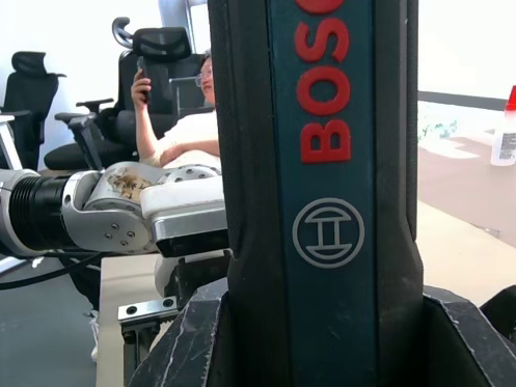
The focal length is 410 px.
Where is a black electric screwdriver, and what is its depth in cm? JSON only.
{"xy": [317, 78], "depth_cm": 6.2}
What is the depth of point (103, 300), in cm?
35.8
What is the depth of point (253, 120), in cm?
6.4
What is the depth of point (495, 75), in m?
0.954
